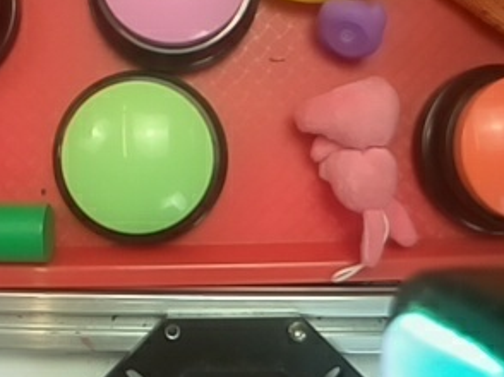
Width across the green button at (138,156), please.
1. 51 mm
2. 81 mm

2.

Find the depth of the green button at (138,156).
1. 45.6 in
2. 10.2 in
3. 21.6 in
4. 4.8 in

2.

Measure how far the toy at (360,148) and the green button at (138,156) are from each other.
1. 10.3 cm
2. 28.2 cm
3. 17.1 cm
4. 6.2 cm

1.

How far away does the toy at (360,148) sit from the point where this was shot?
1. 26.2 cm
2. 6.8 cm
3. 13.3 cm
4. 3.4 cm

1.

